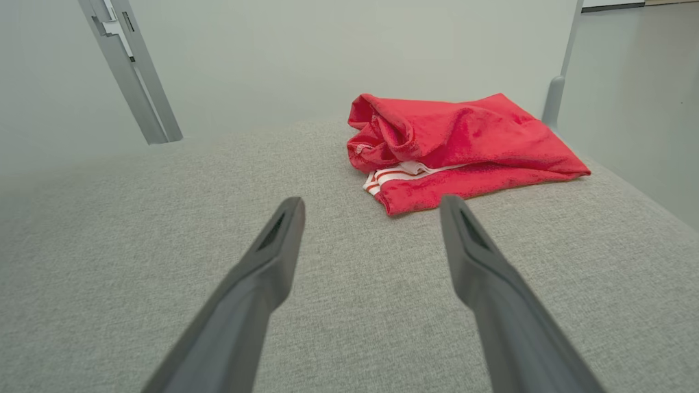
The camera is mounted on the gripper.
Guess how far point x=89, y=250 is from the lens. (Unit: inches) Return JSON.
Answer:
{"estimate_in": 10.8}
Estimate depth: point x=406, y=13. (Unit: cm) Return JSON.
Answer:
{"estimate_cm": 70.0}
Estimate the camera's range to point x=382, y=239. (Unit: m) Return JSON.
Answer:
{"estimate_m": 0.258}
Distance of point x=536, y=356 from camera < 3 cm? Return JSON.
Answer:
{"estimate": false}
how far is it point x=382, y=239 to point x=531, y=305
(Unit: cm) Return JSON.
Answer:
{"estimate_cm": 18.9}
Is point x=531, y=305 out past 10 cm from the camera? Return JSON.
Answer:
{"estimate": false}
